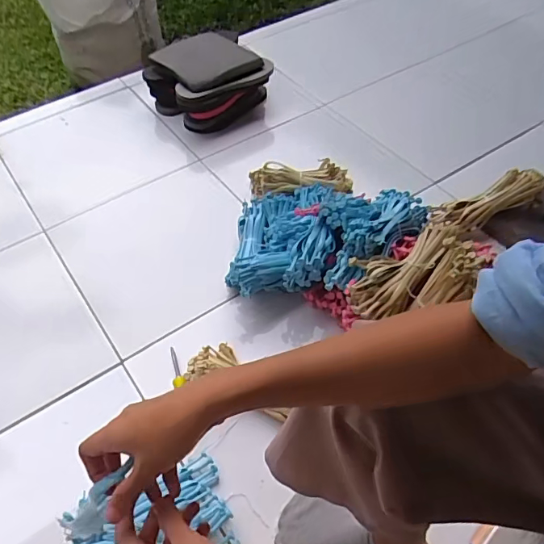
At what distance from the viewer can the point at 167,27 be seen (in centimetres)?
184.0

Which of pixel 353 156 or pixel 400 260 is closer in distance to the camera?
pixel 400 260

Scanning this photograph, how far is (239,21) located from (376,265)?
168.5 centimetres

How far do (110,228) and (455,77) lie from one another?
113.7 cm

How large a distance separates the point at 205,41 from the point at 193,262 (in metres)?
0.541

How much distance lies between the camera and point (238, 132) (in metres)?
1.177

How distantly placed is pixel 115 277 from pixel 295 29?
94.1cm

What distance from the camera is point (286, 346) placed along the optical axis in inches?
36.72

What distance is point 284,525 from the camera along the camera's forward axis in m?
0.649

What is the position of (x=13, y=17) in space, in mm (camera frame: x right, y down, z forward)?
(-1092, -1071, 2038)

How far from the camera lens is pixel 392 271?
72.4 cm

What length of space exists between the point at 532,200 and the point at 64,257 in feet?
3.188

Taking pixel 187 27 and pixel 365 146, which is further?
pixel 187 27

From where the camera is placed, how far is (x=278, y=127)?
122.1cm

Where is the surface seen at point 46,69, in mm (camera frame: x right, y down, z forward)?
(-859, -767, 1830)

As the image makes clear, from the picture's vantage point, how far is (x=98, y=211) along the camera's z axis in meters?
1.040

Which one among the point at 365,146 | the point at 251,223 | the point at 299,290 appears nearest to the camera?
the point at 299,290

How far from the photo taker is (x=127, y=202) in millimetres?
1050

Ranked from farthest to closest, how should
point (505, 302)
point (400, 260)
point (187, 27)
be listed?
1. point (187, 27)
2. point (400, 260)
3. point (505, 302)

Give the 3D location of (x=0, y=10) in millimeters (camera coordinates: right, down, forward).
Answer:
(-1158, -1110, 2060)

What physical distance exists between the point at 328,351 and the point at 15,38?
2.163 meters

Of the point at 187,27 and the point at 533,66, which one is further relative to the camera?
the point at 187,27

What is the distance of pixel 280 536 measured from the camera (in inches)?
25.20
